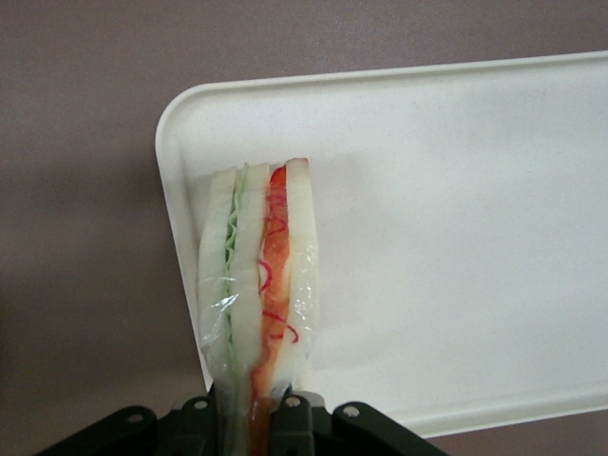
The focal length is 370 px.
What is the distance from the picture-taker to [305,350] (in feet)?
0.469

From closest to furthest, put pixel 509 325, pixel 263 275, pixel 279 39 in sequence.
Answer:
pixel 263 275 < pixel 279 39 < pixel 509 325

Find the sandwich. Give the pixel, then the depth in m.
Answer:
(257, 285), 0.146 m

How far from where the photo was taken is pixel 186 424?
10.3 cm

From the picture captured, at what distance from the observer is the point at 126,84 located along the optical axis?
20.5 cm

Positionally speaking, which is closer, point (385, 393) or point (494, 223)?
point (494, 223)

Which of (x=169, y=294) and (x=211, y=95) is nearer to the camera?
(x=211, y=95)

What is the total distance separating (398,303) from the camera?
0.261m

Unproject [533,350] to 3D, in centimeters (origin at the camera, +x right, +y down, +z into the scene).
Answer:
(17.7, 9.2, 28.6)

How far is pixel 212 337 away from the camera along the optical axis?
5.47 inches

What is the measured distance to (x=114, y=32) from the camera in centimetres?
19.7

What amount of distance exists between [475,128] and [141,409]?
23.1 cm

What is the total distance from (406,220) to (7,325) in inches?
10.57

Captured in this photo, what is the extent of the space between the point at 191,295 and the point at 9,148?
0.133 m

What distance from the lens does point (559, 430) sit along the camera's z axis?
314 millimetres

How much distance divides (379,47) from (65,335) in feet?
0.887

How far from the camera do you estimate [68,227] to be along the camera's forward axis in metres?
0.224

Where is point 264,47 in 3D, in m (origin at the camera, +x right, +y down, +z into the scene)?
(-0.024, -0.104, 0.207)

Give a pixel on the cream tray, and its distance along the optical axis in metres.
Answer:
[447,218], 0.247 metres
